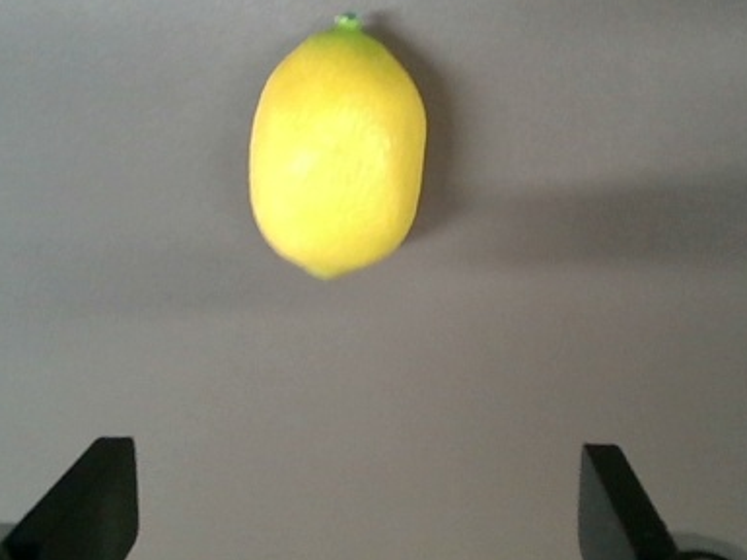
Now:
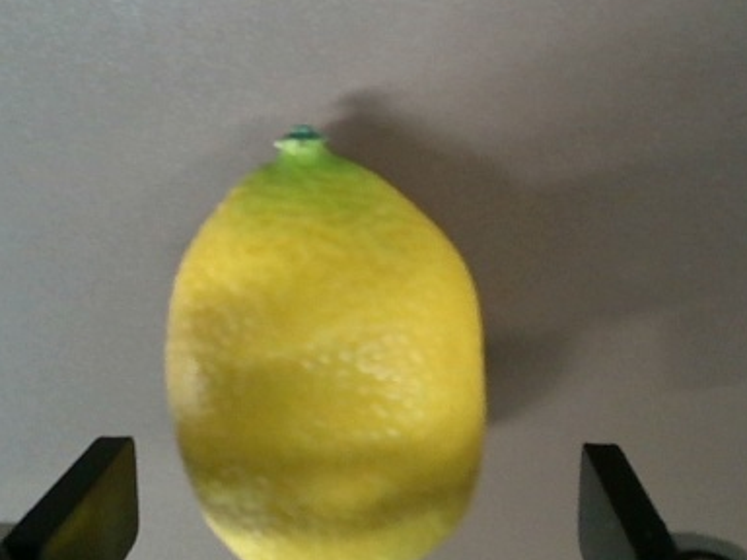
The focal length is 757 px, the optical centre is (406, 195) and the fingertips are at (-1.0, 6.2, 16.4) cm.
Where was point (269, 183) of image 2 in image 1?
[325, 39]
